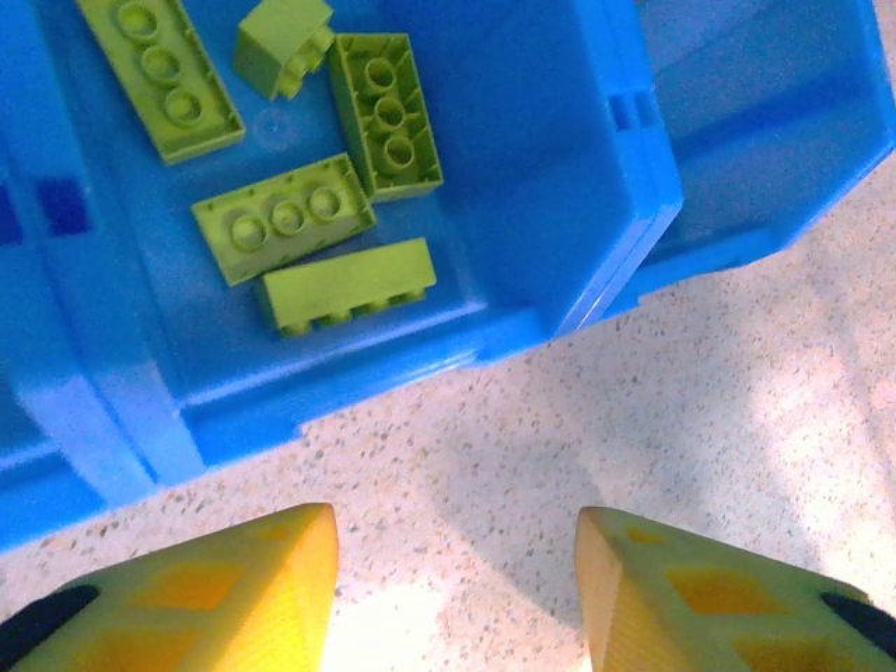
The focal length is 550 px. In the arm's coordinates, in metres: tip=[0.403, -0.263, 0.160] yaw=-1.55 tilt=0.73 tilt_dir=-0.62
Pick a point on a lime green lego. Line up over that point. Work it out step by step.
Lime green lego: at (147, 38)
Spot straight below the gripper: (289, 448)
Gap right in the picture ~ -0.058 m
Gap up in the picture ~ 0.147 m
Picture right, in the arm's axes = (cos(yaw), sin(yaw)) = (cos(-1.55), sin(-1.55)) = (0.021, -1.000)
Picture up, in the arm's axes = (-sin(yaw), cos(yaw)) = (1.000, 0.021)
Move = gap right * picture right + gap up * picture up = -0.058 * (0.021, -1.000) + 0.147 * (1.000, 0.021) = (0.146, 0.061) m
Target = tip + move = (0.403, -0.263) + (0.146, 0.061) = (0.549, -0.202) m
Length of the move = sqrt(0.146**2 + 0.061**2) = 0.158 m
Lined up already (within 0.02 m)? 0.158 >= 0.02, so no
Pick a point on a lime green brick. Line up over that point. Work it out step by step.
Lime green brick: at (266, 224)
Spot straight below the gripper: (289, 448)
Gap right in the picture ~ -0.014 m
Gap up in the picture ~ 0.086 m
Picture right, in the arm's axes = (cos(yaw), sin(yaw)) = (cos(-1.55), sin(-1.55)) = (0.021, -1.000)
Picture up, in the arm's axes = (-sin(yaw), cos(yaw)) = (1.000, 0.021)
Move = gap right * picture right + gap up * picture up = -0.014 * (0.021, -1.000) + 0.086 * (1.000, 0.021) = (0.086, 0.016) m
Target = tip + move = (0.403, -0.263) + (0.086, 0.016) = (0.489, -0.247) m
Length of the move = sqrt(0.086**2 + 0.016**2) = 0.087 m
Lined up already (within 0.02 m)? 0.087 >= 0.02, so no
